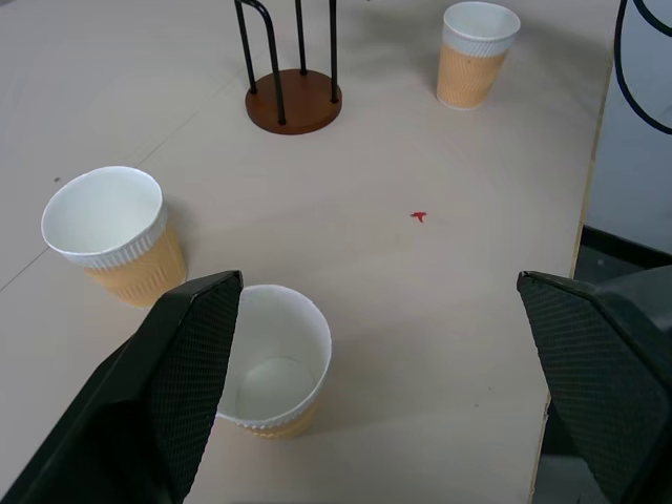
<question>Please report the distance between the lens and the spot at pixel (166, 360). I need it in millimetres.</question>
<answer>~63 mm</answer>
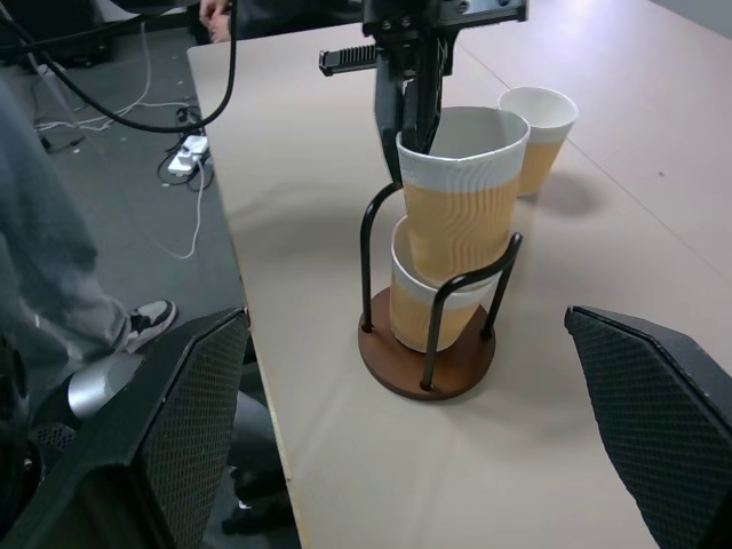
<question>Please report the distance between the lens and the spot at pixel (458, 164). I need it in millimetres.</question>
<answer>~208 mm</answer>
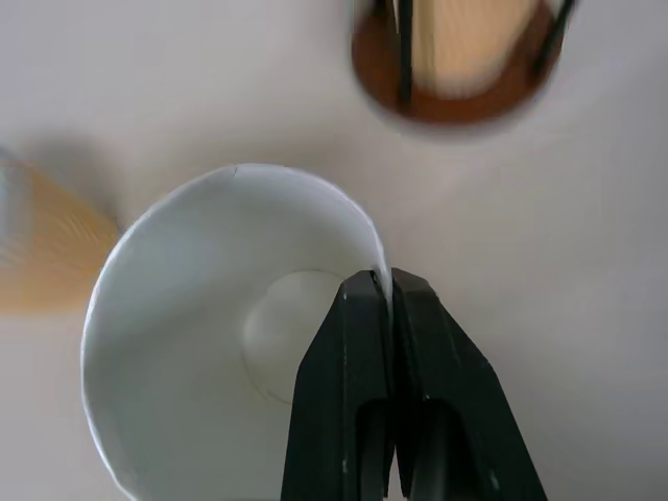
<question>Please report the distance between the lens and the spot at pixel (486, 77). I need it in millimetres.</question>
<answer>~192 mm</answer>
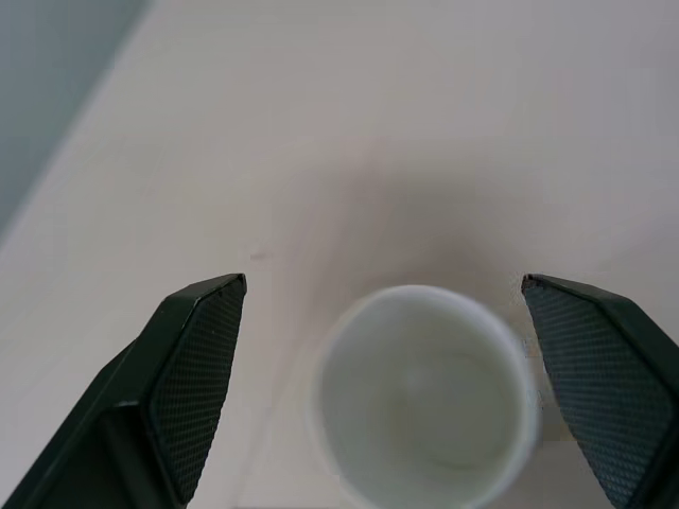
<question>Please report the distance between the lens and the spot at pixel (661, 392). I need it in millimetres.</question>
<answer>~61 mm</answer>
